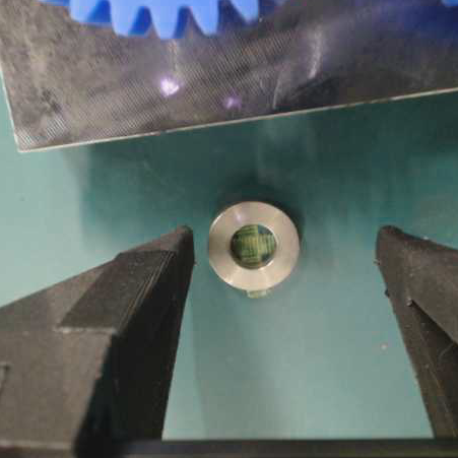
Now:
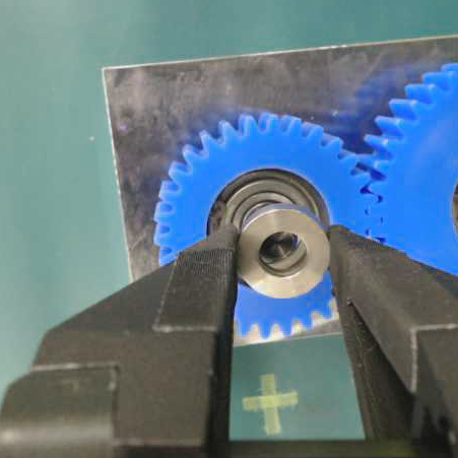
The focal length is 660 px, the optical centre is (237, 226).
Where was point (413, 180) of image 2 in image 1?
out of view
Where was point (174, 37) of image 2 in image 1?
out of view
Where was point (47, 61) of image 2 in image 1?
out of view
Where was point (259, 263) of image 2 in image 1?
moved
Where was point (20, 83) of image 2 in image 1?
out of view
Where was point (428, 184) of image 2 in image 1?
out of view
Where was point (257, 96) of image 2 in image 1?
out of view
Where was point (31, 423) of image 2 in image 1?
on the gripper
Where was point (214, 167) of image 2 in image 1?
out of view
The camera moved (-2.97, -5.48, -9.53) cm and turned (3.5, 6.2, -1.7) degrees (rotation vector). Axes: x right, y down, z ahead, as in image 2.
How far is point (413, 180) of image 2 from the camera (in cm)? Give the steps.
Same point in image 1: out of view, so can't triangulate
Estimated depth ≈ 18.6 cm
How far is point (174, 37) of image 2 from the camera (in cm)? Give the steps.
Same point in image 1: out of view, so can't triangulate
Estimated depth ≈ 23.4 cm
